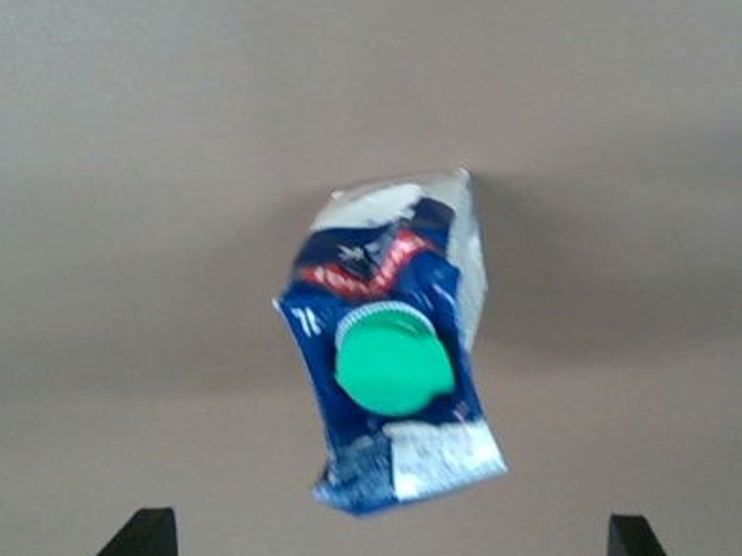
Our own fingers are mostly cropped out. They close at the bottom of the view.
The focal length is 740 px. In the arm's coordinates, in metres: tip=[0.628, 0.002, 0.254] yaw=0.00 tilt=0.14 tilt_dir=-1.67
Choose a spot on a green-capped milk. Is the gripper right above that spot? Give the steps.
Green-capped milk: pixel (390, 365)
Where the gripper would land: (412, 408)
Error right in the image ~ -0.006 m
Error up in the image ~ 0.015 m
Image right, in the arm's axes = (cos(yaw), sin(yaw)) = (cos(0.00), sin(0.00)) = (1.000, 0.000)
Image up, in the arm's axes = (-sin(yaw), cos(yaw)) = (0.000, 1.000)
Move = error right * image right + error up * image up = -0.006 * (1.000, 0.000) + 0.015 * (0.000, 1.000) = (-0.006, 0.015) m
Target = tip + move = (0.628, 0.002) + (-0.006, 0.015) = (0.622, 0.017) m
Distance to move = sqrt((-0.006)**2 + 0.015**2) = 0.016 m
Lined up (within 0.02 m)? 0.016 < 0.02, so yes
